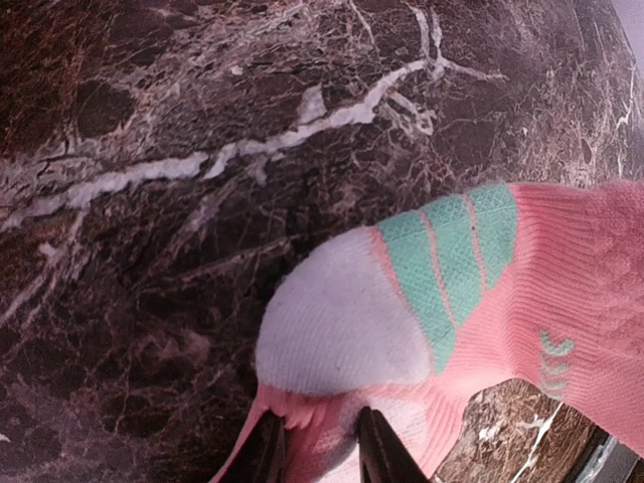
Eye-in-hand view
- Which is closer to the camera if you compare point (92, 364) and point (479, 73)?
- point (92, 364)
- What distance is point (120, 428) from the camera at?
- 7.8 cm
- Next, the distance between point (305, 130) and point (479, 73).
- 8.8 cm
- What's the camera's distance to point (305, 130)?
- 9.6 cm
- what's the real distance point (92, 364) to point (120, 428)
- 2.1 cm
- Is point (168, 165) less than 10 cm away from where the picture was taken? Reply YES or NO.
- YES
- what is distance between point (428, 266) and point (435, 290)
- 0.8 cm
